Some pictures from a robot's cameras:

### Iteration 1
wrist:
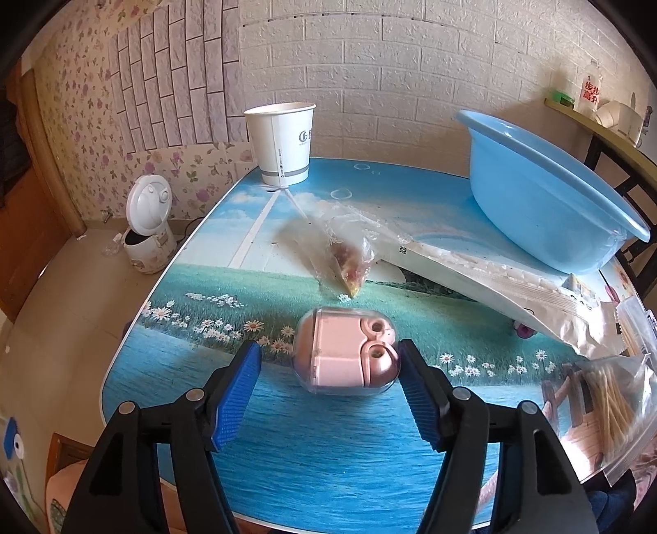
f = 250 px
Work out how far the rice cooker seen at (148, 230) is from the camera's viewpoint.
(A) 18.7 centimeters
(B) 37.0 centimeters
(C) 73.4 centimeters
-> C
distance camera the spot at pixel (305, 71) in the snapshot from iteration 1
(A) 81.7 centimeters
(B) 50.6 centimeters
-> B

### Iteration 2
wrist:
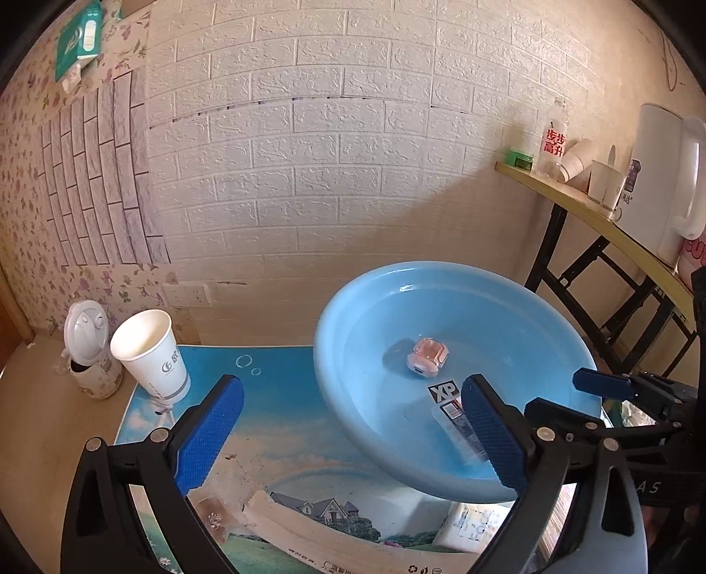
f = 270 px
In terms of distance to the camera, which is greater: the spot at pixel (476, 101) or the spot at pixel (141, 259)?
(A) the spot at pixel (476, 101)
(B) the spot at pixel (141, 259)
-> B

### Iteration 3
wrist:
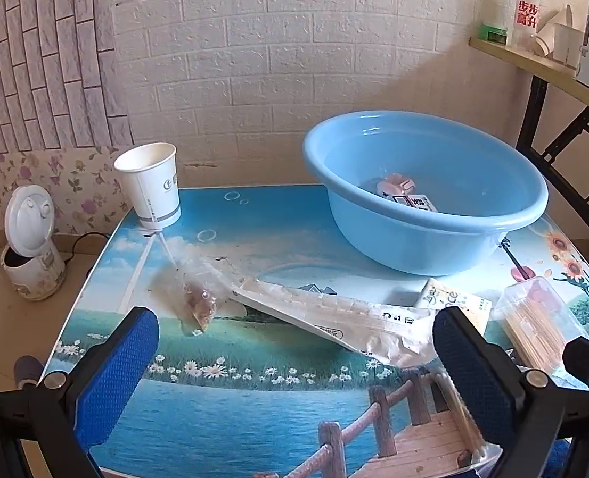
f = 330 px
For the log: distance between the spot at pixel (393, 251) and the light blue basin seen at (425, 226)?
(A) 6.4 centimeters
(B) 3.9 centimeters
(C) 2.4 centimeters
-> A

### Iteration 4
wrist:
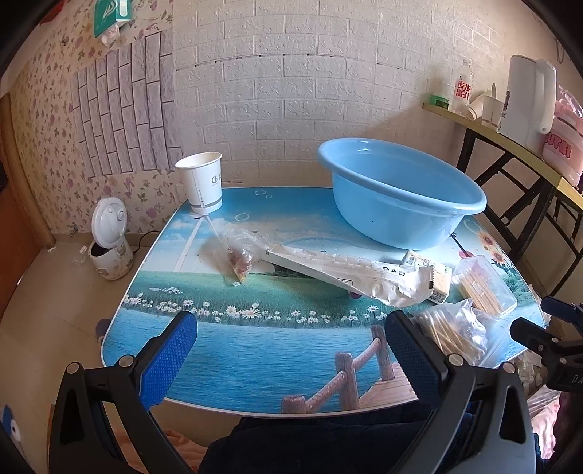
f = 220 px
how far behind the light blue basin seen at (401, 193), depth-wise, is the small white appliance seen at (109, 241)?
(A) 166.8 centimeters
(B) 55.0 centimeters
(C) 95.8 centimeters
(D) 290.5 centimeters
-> B
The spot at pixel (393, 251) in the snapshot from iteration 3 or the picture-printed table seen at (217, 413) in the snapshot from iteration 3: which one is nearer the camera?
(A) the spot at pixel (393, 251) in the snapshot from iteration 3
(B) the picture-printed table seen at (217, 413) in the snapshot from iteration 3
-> B
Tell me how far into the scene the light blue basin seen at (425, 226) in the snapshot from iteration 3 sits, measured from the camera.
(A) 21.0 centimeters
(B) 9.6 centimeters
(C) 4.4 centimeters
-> A
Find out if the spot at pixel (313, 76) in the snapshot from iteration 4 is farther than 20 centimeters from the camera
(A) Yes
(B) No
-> A
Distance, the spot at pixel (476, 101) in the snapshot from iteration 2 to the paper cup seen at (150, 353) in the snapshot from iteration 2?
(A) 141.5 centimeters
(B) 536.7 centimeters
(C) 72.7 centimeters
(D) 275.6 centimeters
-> C
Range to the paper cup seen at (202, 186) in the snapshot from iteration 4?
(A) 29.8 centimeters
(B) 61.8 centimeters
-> A
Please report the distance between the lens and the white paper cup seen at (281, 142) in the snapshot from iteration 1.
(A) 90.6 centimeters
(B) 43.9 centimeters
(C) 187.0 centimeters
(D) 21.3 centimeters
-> D
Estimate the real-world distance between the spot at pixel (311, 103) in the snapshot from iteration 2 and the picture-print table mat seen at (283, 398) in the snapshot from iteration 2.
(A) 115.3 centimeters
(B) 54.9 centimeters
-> B
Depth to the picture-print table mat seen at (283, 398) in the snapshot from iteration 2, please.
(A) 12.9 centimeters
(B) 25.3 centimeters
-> B
